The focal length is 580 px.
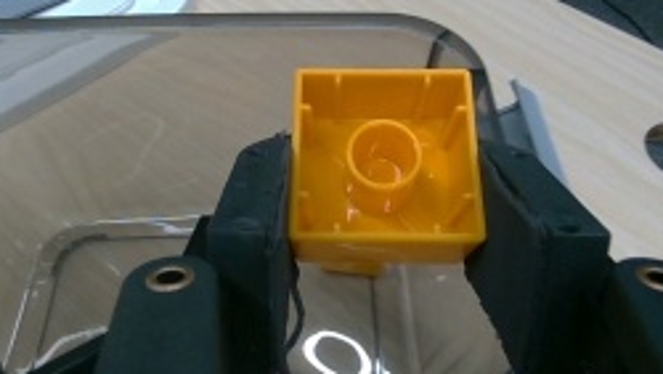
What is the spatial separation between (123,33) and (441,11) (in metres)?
0.274

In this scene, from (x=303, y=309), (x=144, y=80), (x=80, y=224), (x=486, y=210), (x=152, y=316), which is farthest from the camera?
(x=80, y=224)

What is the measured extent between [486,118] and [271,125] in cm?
10.9

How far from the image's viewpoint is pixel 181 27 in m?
0.233

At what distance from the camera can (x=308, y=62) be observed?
0.810ft

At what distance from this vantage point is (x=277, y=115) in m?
0.272

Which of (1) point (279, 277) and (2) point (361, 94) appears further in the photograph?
(2) point (361, 94)

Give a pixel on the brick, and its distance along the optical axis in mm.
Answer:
(385,168), 105 mm

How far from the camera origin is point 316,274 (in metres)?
0.308

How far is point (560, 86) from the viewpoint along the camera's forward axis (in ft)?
1.291

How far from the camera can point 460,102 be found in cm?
10.4

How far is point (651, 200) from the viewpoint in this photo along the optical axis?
13.49 inches

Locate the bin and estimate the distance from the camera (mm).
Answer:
(168, 38), 237 mm

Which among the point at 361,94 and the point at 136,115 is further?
the point at 136,115

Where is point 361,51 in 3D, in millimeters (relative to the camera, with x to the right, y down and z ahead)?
(13, -57, 240)

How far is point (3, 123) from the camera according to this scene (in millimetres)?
259

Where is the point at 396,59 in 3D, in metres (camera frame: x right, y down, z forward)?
(0.027, -0.054, 0.240)

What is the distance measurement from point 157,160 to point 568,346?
251 millimetres

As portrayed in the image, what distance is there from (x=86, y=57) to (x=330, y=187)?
0.183m
